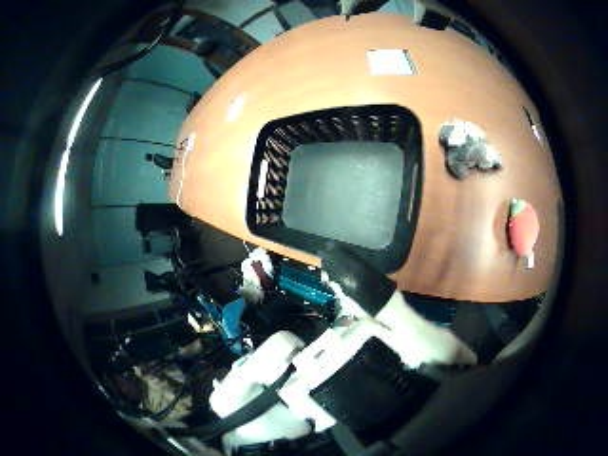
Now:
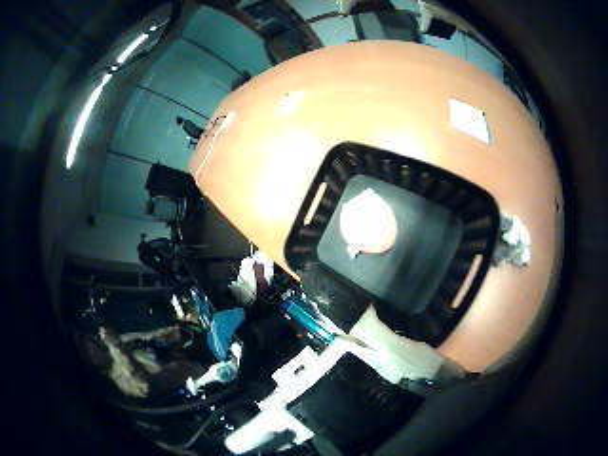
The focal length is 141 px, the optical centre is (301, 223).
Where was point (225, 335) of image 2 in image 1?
[233, 325]
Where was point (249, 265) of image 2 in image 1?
[248, 264]
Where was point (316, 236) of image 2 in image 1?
[277, 208]
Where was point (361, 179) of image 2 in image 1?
[303, 148]
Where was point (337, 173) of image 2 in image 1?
[276, 149]
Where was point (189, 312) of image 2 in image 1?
[204, 324]
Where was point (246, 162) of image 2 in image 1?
[214, 171]
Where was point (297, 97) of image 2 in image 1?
[241, 101]
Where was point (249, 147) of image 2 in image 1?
[213, 157]
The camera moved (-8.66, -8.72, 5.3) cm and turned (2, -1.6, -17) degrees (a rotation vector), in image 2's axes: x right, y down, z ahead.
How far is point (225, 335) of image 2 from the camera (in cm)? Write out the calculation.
In image 1: (233, 325)
Lens distortion: too large to triangulate
Depth ≈ 41.1 cm
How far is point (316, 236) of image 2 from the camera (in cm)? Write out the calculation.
In image 1: (277, 208)
Lens distortion: small
Corrected for the turn = (277, 208) rotated by (-2, 1.6, 17) degrees = (286, 207)
Parallax in x = 286 − 316 = -30 px
Pixels from centre = 286 − 301 = -15 px
Depth = (focal length × move right − pixels from centre × move ahead) ÷ parallax = (141 × (-8.66) − (-15) × 5.3) ÷ (-30) = (-1221.06 − (-79.5)) ÷ (-30) = -1141.56 ÷ (-30) = 38.1 cm
